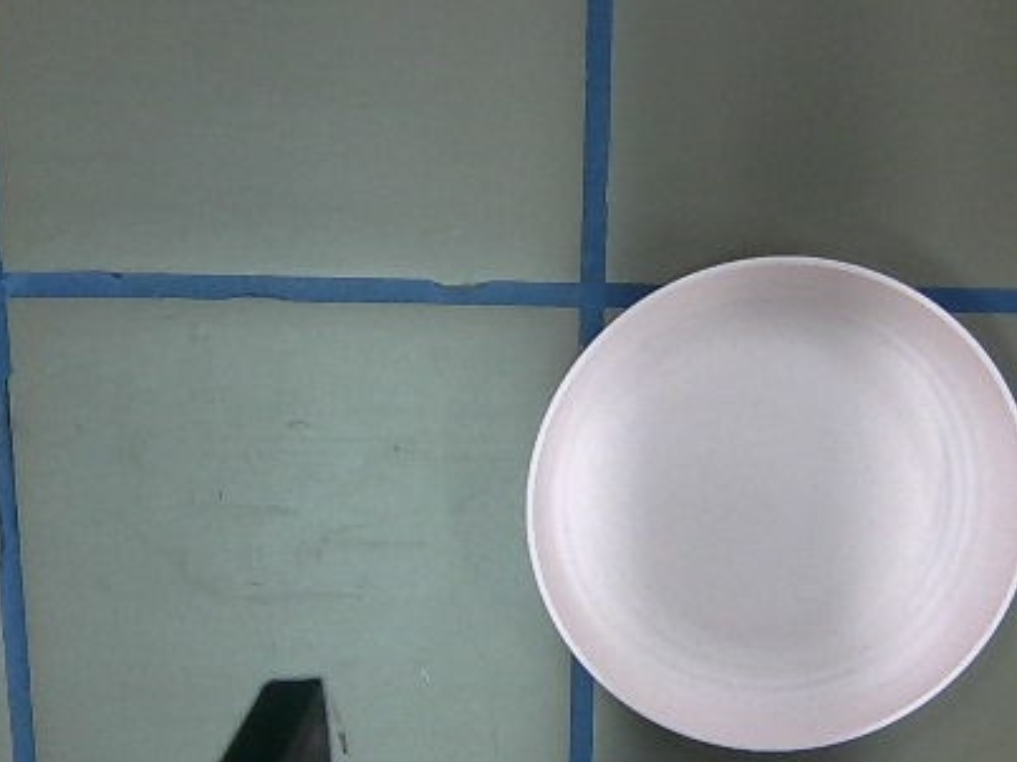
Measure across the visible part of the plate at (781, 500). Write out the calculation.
Real span ≈ 19.7 cm
Edge pixels: (781, 258), (781, 750)
Apparent span = 750 − 258 = 492 px
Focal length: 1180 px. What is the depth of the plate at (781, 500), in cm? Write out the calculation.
Depth = focal length × real span / apparent span = 1180 × 19.7 / 492 = 47.2 cm
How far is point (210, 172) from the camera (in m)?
0.462
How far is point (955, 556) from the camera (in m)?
0.478
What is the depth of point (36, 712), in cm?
50.5
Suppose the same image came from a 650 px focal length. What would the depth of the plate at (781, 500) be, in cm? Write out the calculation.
Depth = focal length × real span / apparent span = 650 × 19.7 / 492 = 26.0 cm
